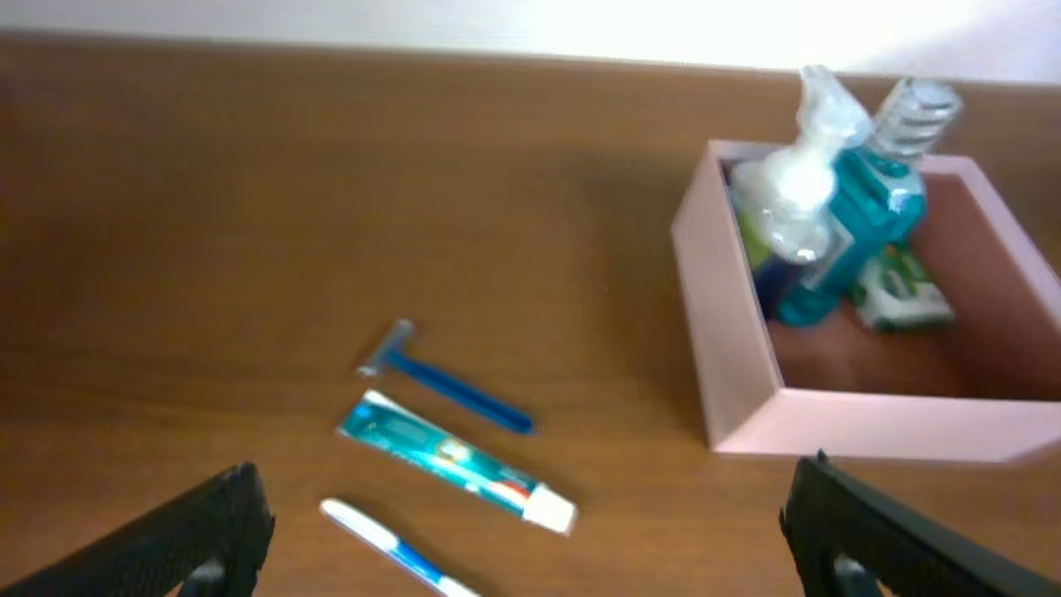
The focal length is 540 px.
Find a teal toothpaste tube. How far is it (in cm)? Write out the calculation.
Position in the image: (382, 423)
Edges: (354, 411), (575, 513)
Apparent span = sqrt((575 - 354)^2 + (513 - 411)^2) = 243 px
True span: about 14.7 cm
Distance from the camera = focal length * true span / apparent span = 540 * 14.7 / 243 = 32.7 cm
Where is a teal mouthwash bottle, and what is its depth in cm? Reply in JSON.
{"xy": [879, 201], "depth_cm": 30.0}
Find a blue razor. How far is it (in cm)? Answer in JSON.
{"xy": [488, 407], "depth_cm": 34.4}
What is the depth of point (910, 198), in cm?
29.7
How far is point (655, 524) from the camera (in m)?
0.31
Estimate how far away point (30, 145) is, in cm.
46.1
